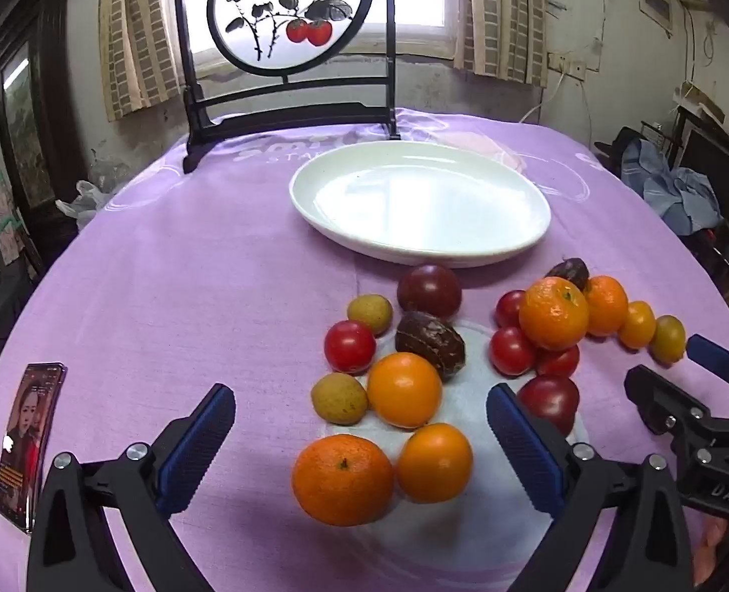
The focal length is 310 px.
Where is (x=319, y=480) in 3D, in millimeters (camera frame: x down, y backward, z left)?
(73, -106, 18)

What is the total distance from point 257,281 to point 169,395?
0.11 meters

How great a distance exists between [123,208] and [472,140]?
0.55m

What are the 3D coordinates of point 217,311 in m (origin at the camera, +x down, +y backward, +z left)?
(0.011, -0.209, 0.109)

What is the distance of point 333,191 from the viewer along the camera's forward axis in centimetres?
31.7

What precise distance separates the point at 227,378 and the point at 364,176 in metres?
0.27

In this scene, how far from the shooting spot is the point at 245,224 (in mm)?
287

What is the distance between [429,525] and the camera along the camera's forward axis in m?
0.11

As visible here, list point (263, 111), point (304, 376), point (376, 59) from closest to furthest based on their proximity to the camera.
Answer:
point (304, 376)
point (263, 111)
point (376, 59)

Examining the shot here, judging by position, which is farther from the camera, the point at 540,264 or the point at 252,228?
the point at 252,228

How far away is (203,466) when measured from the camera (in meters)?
0.08

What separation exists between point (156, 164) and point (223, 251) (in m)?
0.37

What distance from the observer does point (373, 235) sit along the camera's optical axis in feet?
0.86

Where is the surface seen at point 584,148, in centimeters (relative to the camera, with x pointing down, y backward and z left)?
(-32.4, -48.7, -48.1)

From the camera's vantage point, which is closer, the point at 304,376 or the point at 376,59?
the point at 304,376

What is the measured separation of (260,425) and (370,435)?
61 mm

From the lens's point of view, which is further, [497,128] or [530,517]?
[497,128]

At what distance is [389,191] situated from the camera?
0.32 m

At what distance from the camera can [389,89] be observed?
40.4 centimetres

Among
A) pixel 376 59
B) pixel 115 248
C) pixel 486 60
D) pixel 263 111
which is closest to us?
pixel 115 248

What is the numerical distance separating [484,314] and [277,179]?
0.29 m

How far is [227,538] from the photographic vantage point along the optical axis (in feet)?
0.35

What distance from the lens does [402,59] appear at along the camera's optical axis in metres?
0.83
